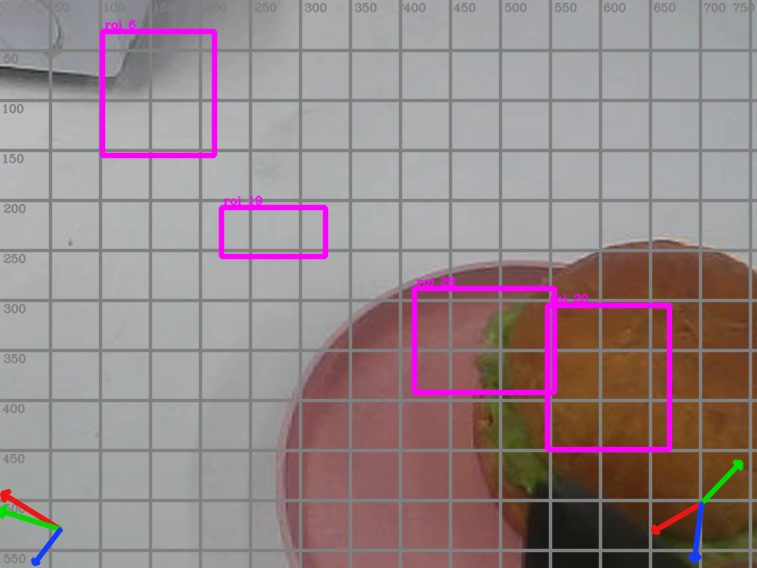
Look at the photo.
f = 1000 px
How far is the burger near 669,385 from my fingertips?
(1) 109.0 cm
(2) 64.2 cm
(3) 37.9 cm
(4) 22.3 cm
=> (4)
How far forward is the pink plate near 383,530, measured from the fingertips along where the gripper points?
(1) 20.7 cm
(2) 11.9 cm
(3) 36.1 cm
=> (1)
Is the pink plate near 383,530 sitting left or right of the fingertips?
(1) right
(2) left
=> (1)
